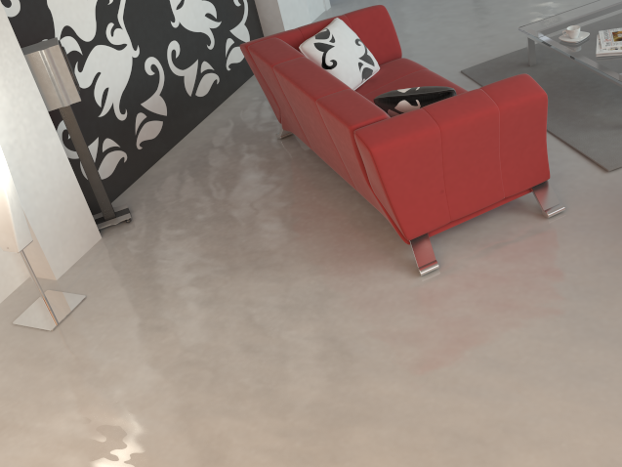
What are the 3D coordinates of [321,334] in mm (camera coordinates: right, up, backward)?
(48, -449, -3847)

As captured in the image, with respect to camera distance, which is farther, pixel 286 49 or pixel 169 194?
pixel 169 194

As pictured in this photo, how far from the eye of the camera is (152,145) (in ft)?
18.5

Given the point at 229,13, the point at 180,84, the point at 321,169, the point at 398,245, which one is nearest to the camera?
the point at 398,245

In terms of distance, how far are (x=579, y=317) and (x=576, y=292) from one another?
162mm

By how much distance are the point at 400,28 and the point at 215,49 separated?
152 cm

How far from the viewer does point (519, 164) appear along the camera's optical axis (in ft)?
13.5

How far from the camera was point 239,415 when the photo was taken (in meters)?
3.53

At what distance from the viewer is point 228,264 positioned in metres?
4.49

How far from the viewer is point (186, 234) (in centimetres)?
483

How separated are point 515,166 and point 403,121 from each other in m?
0.67

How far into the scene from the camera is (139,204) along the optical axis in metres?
5.25

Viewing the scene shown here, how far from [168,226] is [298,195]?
2.50 feet

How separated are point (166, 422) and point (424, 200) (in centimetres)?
151

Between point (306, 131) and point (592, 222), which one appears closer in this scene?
point (592, 222)

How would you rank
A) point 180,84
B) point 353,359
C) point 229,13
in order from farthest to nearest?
point 229,13 → point 180,84 → point 353,359

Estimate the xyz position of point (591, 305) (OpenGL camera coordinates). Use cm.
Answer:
(118, -30, -361)

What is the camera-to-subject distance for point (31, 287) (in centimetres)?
473

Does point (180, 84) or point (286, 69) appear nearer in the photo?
point (286, 69)

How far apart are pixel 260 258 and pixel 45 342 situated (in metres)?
1.13

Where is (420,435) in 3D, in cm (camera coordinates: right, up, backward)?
(41, -75, -323)

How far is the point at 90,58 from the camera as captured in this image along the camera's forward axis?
16.7 feet

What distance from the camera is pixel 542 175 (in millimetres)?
4196
